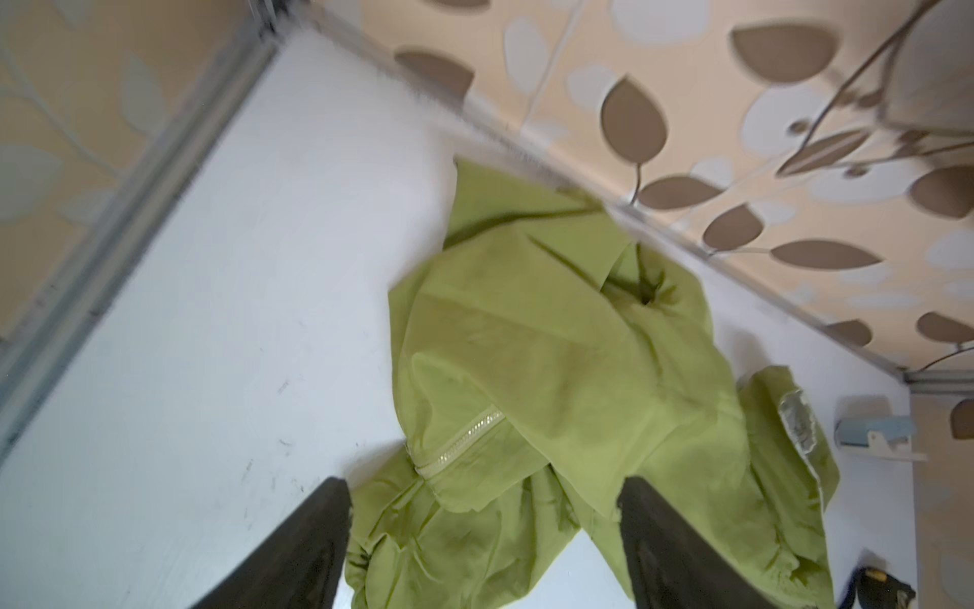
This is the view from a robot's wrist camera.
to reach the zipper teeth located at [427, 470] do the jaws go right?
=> Nope
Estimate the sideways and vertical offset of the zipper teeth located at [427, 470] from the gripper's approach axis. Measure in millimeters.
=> left: 50, down: 172
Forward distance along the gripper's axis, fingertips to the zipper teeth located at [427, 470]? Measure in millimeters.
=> 149
